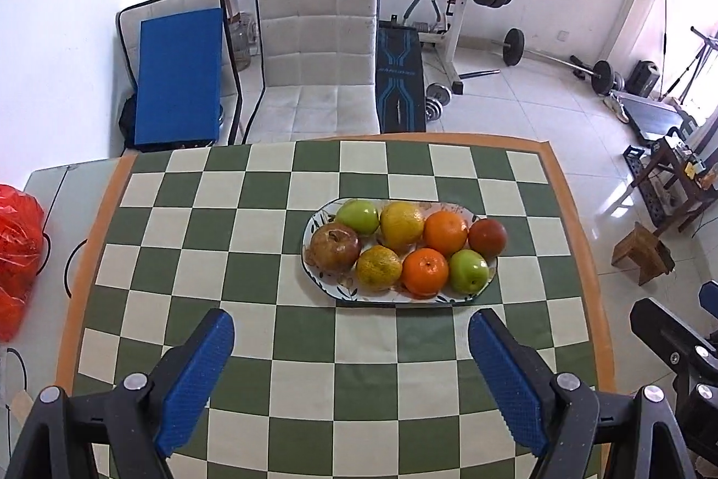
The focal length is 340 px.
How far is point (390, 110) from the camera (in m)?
1.53
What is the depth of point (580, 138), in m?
1.73
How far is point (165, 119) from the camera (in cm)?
91.8
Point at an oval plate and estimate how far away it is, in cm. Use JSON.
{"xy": [342, 287], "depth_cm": 43.7}
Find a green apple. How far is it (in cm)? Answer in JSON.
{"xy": [470, 272], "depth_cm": 40.5}
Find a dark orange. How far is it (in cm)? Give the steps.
Position in the image: (424, 267)
Edges: (423, 297), (427, 248)
Apparent size = √((427 - 423)² + (297 - 248)²) = 49 px
Actual size ≈ 6.3 cm
Depth = focal length · actual size / apparent size = 340 · 6.3 / 49 = 43.7 cm
